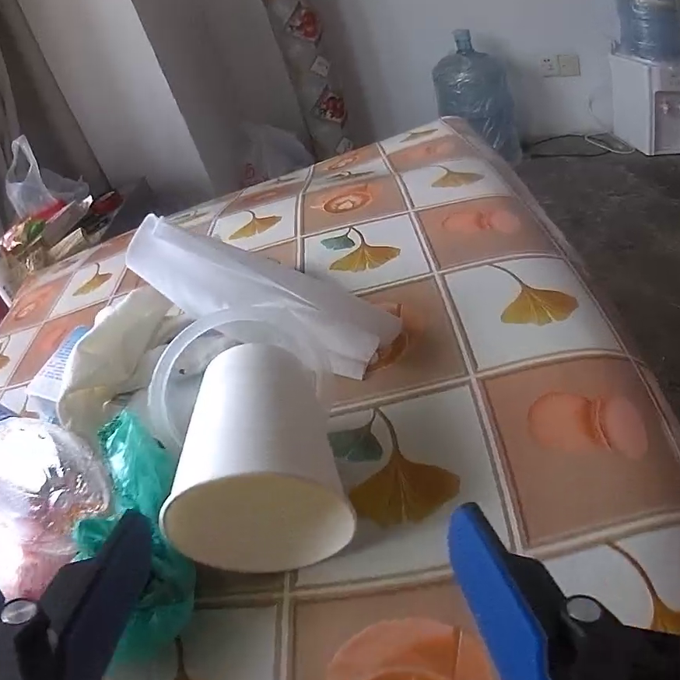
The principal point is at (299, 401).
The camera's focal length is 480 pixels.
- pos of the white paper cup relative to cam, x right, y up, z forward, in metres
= -0.013, -0.021, 0.165
